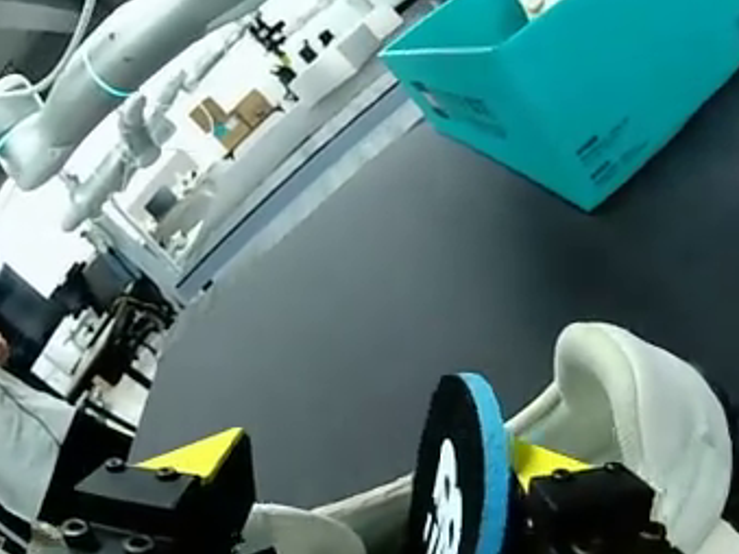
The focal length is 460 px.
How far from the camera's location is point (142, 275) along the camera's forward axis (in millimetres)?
2282

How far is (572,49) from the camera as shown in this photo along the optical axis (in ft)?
0.80

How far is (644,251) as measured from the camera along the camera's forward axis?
0.25 meters

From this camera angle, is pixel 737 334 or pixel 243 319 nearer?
pixel 737 334

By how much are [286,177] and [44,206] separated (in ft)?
15.51

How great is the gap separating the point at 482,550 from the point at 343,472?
24.8 cm

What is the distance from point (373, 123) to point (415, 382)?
93.5 cm

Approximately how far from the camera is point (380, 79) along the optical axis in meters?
1.26

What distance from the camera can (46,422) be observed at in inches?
38.34

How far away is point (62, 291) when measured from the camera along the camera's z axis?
15.053ft

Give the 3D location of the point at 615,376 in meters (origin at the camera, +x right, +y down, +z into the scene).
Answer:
(0.058, 0.023, 0.095)

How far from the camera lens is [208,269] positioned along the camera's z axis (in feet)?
4.00

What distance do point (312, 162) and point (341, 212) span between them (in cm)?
53.9

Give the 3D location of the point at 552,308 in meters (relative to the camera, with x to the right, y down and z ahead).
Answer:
(0.117, 0.021, 0.276)

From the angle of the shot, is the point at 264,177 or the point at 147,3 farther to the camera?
the point at 264,177

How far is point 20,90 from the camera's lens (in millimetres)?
437

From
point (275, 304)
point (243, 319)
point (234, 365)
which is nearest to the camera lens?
point (234, 365)

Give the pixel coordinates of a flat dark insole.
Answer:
[465, 515]
